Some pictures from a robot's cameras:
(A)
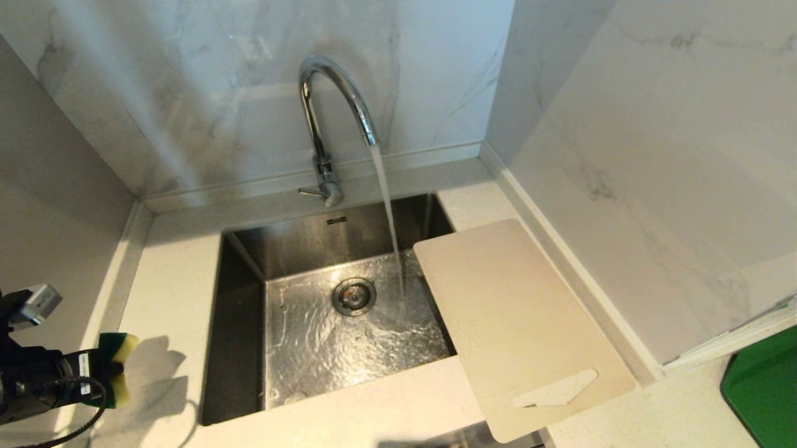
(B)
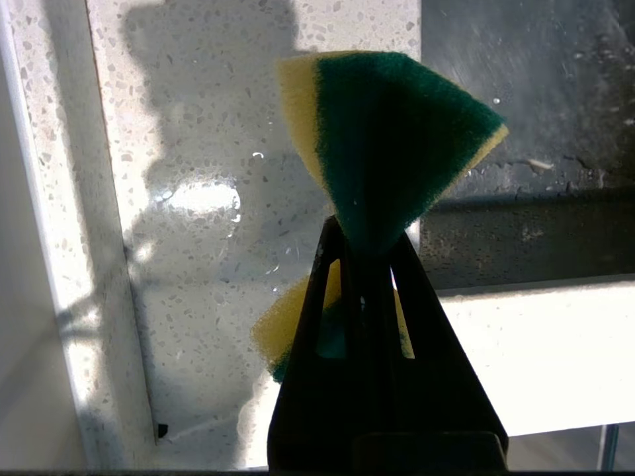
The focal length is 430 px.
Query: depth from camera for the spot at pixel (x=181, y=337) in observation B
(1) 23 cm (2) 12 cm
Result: (1) 23 cm
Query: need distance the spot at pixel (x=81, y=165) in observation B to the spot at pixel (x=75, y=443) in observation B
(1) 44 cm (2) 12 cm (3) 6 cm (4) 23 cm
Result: (2) 12 cm
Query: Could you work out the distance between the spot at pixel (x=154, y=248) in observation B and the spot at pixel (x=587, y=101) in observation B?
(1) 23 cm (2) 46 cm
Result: (2) 46 cm
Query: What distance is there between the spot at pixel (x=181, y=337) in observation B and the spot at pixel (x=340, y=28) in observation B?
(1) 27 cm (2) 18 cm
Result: (2) 18 cm
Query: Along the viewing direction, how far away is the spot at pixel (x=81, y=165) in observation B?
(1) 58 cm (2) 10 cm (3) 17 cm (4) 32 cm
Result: (3) 17 cm
